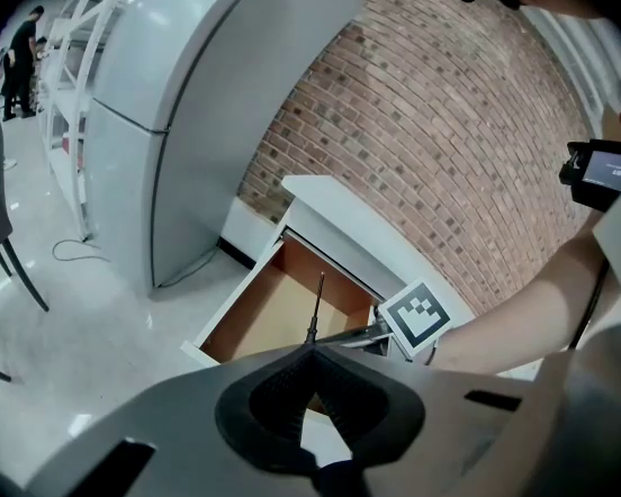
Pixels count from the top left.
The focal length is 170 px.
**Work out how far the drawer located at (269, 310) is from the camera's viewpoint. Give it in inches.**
15.0 inches.

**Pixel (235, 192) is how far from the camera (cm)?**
86.2 centimeters.

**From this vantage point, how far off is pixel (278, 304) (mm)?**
403 millimeters.

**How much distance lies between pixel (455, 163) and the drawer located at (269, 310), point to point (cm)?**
100.5 centimeters.

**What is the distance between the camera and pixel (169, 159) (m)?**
0.358 meters.

